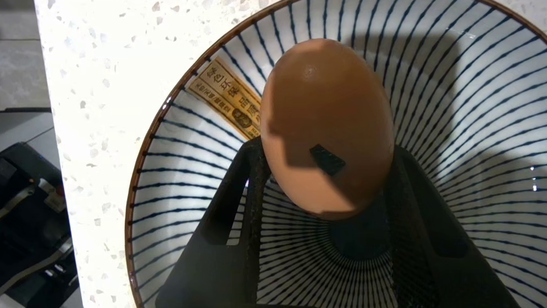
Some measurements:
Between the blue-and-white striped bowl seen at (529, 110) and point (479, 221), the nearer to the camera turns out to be the blue-and-white striped bowl seen at (529, 110).
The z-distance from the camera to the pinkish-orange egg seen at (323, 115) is 9.1 cm.
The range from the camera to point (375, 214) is 13.6 cm.
